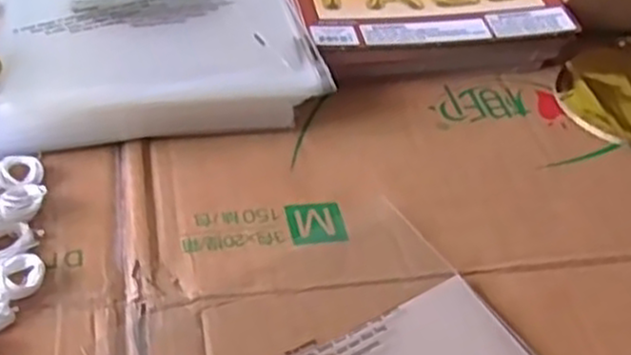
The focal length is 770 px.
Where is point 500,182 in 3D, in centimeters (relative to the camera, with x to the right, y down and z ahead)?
(11.6, 0.4, 50.7)

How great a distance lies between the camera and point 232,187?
1.591 ft

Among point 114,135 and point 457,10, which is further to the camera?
point 457,10

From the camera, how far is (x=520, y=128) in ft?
1.808

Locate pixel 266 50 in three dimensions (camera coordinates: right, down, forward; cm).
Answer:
(-3.5, -8.8, 54.3)

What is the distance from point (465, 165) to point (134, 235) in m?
0.219

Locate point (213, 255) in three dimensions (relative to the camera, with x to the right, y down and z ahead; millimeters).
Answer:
(-59, 45, 441)

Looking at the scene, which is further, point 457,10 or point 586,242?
point 457,10

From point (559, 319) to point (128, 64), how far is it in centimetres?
31.6

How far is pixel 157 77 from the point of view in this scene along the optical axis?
51.6 cm

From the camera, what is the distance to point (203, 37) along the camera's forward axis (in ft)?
1.818

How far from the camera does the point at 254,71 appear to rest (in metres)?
0.528

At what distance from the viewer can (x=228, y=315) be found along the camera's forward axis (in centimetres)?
41.0

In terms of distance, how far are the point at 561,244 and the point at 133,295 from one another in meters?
0.253

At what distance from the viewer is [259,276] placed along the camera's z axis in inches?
16.94

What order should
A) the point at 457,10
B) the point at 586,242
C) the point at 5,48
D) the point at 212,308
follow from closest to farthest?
the point at 212,308 < the point at 586,242 < the point at 5,48 < the point at 457,10

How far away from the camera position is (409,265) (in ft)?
1.457

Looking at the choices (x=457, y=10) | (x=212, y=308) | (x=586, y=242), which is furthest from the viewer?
(x=457, y=10)

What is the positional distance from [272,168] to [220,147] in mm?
41

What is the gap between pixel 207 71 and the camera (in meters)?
0.526

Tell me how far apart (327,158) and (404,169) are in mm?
49

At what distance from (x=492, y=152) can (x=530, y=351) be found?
15.8 centimetres

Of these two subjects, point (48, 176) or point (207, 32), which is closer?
point (48, 176)
